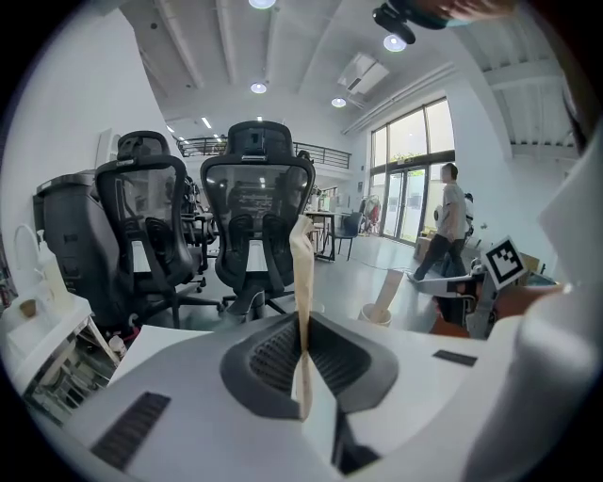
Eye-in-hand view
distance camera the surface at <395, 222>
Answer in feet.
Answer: 13.4 ft
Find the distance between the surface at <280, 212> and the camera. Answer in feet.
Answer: 2.2 ft
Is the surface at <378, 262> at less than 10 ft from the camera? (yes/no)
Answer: Yes
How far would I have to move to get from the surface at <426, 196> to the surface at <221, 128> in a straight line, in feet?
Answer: 23.9 ft
